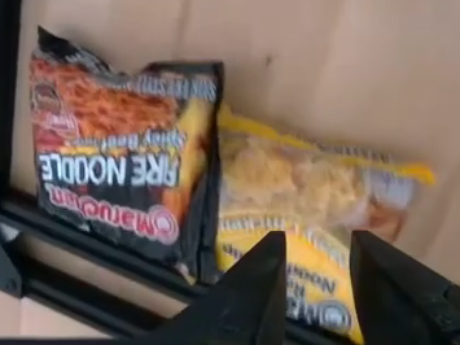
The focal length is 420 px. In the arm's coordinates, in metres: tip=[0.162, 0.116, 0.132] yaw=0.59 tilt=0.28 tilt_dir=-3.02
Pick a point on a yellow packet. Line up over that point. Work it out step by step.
Yellow packet: at (309, 188)
Going straight down, the gripper lands at: (363, 169)
Gap right in the picture ~ -0.027 m
Gap up in the picture ~ -0.010 m
Picture right, in the arm's axes = (cos(yaw), sin(yaw)) = (cos(0.59), sin(0.59)) = (0.831, 0.556)
Picture up, in the arm's axes = (-sin(yaw), cos(yaw)) = (-0.556, 0.831)
Move = gap right * picture right + gap up * picture up = -0.027 * (0.831, 0.556) + (-0.010) * (-0.556, 0.831) = (-0.017, -0.023) m
Target = tip + move = (0.162, 0.116) + (-0.017, -0.023) = (0.145, 0.093) m
Length of the move = sqrt((-0.017)**2 + (-0.023)**2) = 0.029 m
Already lined up (within 0.02 m)? 0.029 >= 0.02, so no
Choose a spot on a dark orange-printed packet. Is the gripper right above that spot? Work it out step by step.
Dark orange-printed packet: at (122, 126)
Going straight down, the gripper lands at: (363, 169)
Gap right in the picture ~ -0.133 m
Gap up in the picture ~ 0.021 m
Picture right, in the arm's axes = (cos(yaw), sin(yaw)) = (cos(0.59), sin(0.59)) = (0.831, 0.556)
Picture up, in the arm's axes = (-sin(yaw), cos(yaw)) = (-0.556, 0.831)
Move = gap right * picture right + gap up * picture up = -0.133 * (0.831, 0.556) + 0.021 * (-0.556, 0.831) = (-0.122, -0.056) m
Target = tip + move = (0.162, 0.116) + (-0.122, -0.056) = (0.040, 0.060) m
Length of the move = sqrt((-0.122)**2 + (-0.056)**2) = 0.134 m
Lined up (within 0.02 m)? 0.134 >= 0.02, so no
